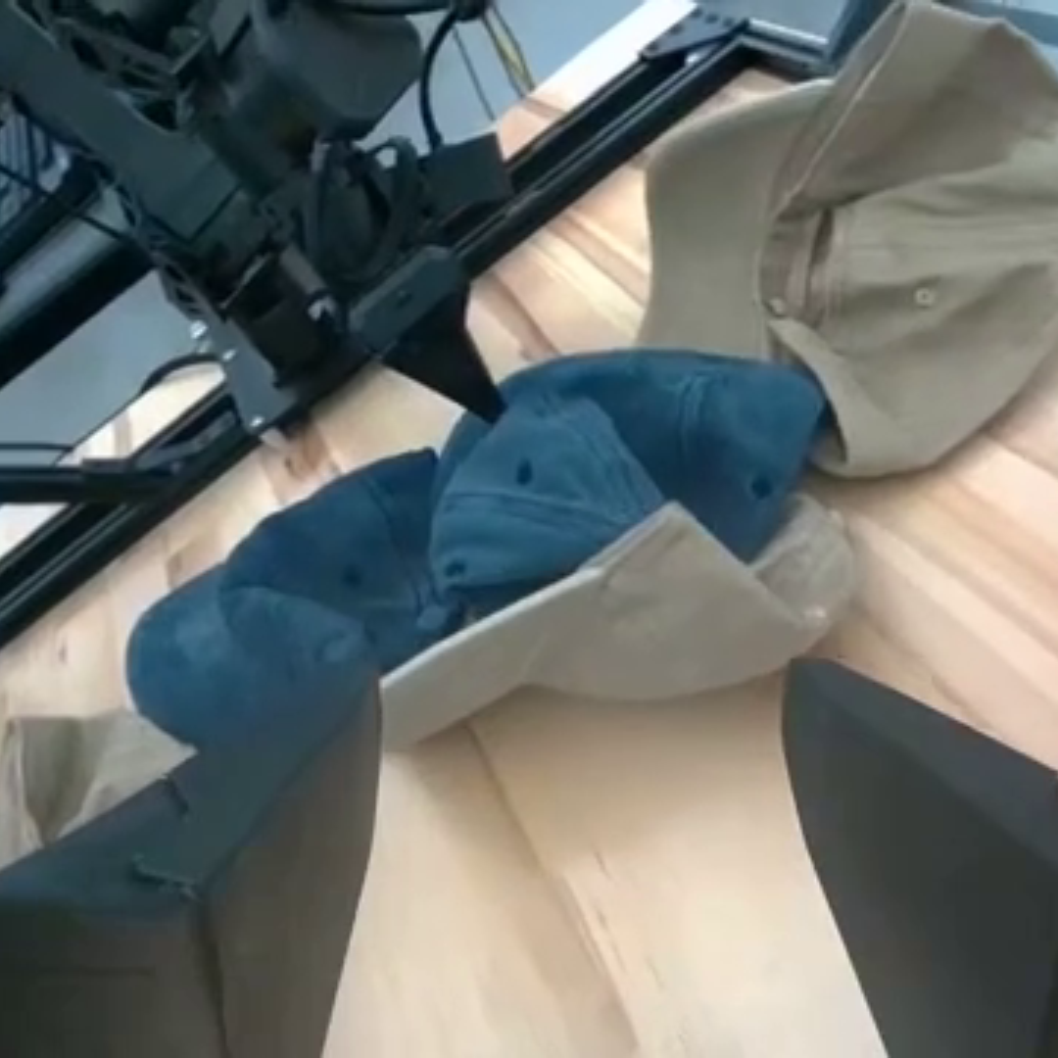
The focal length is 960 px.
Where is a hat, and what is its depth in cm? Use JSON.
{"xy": [865, 204], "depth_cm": 41.6}
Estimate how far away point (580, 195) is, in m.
0.67
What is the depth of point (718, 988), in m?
0.33
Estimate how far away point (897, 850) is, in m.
0.08
